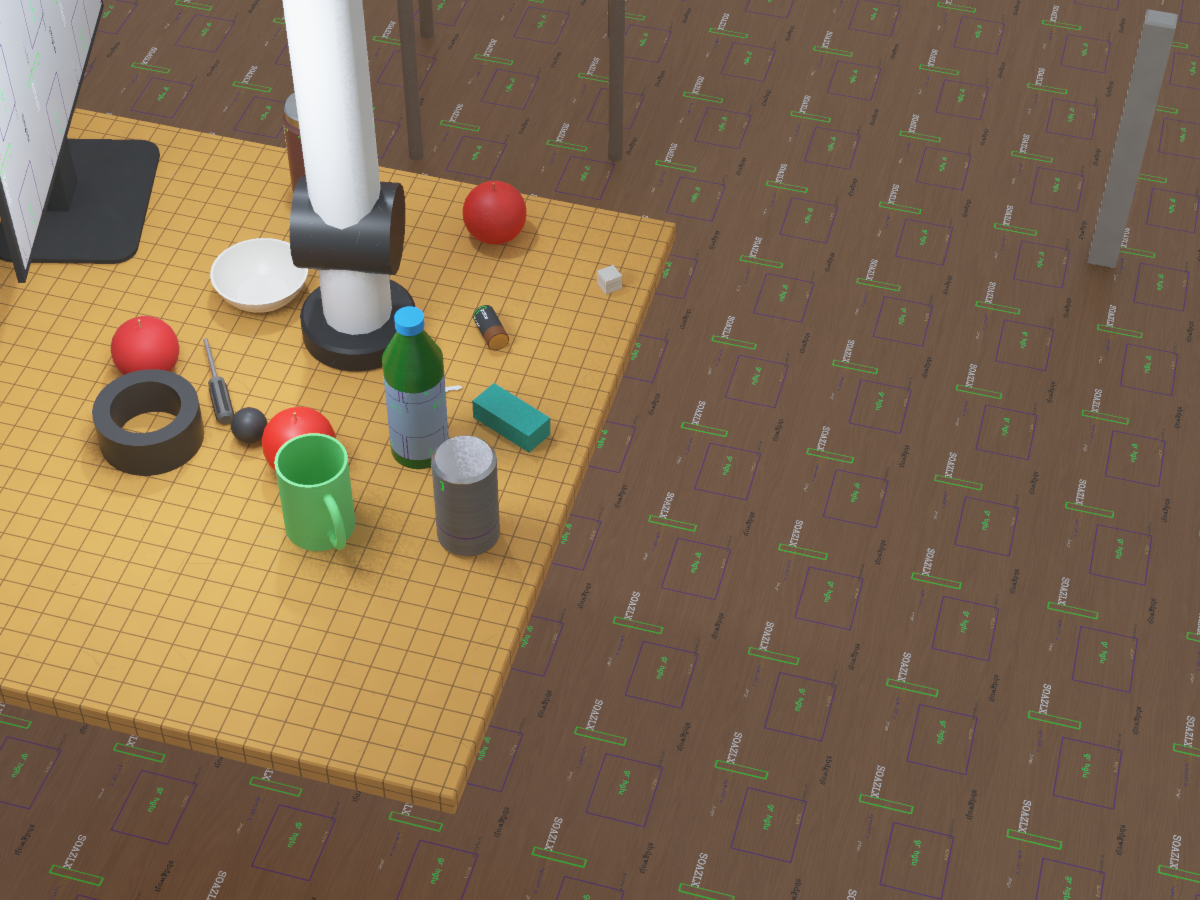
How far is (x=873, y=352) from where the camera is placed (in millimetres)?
3723

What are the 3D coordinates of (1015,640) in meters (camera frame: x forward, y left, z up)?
(3.303, -0.644, -0.295)

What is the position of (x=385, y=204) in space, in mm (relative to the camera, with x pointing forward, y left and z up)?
(2271, 228, 261)

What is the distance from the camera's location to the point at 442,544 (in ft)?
7.28

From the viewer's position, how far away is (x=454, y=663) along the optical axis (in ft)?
6.98

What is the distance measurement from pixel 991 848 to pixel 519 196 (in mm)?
1215

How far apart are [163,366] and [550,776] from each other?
104.9 cm

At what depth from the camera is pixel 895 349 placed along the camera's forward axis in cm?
372.9

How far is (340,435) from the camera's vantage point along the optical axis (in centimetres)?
233.3

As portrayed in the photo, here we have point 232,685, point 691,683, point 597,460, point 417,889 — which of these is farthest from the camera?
point 597,460

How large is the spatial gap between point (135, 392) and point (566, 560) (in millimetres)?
1195

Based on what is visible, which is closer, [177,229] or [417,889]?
[177,229]

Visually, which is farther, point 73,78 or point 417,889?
point 417,889

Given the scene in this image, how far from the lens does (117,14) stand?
14.324 feet

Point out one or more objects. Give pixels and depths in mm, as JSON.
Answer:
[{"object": "block", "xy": [511, 417], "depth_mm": 2315}, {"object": "bowl", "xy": [257, 275], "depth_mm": 2496}]

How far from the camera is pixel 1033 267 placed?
152.44 inches

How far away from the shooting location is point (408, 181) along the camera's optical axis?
261.8cm

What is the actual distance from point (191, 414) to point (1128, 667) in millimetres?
1632
